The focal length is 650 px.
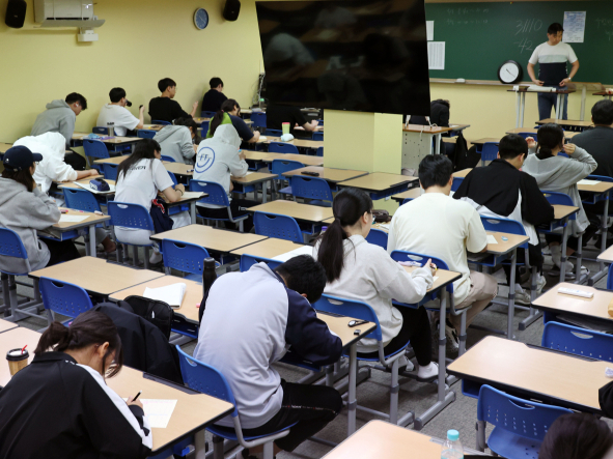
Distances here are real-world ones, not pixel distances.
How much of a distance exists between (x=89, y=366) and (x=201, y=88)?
10.1m

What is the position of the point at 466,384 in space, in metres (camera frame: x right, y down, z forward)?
(0.64, 0.62, 2.58)

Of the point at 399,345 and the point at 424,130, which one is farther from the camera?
the point at 424,130

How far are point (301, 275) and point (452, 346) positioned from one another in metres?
1.91

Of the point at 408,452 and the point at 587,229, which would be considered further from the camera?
the point at 587,229

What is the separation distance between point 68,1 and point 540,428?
29.3ft

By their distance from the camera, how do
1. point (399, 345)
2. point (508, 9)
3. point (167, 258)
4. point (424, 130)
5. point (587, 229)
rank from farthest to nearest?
point (508, 9) > point (424, 130) > point (587, 229) > point (167, 258) > point (399, 345)

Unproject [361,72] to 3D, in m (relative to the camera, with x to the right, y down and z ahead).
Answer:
(0.55, -1.57, 6.43)

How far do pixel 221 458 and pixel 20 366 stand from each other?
89 cm

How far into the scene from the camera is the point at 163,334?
9.08 feet

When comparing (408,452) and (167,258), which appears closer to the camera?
(408,452)

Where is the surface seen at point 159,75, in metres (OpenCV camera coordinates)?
(-2.47, -2.59, 10.87)

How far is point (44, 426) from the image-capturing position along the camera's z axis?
187 centimetres

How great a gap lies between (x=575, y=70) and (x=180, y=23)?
21.0 ft

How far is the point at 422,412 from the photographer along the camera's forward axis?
3555 mm

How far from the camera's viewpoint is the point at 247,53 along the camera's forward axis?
40.5 feet

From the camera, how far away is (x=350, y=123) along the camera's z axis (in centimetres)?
668

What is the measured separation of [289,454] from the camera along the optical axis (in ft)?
10.6

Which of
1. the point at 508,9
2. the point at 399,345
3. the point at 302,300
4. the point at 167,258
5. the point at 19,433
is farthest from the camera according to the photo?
the point at 508,9

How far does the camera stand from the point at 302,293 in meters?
2.66

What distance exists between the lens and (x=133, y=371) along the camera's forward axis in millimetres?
2575

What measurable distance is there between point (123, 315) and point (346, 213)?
4.02 feet

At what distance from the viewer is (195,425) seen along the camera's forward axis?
7.19 ft
